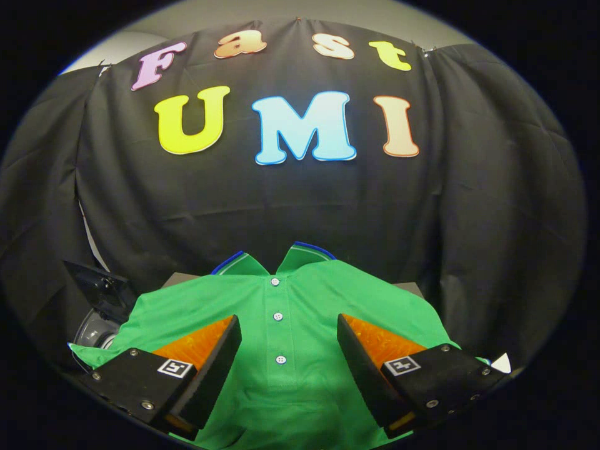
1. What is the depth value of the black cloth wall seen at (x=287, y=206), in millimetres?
734
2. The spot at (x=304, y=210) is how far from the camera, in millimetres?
738
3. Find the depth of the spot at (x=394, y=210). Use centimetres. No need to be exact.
72
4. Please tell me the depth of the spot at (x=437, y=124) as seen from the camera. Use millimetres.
565
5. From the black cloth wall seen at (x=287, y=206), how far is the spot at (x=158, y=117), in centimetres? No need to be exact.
70
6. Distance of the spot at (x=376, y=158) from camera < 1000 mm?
Yes.
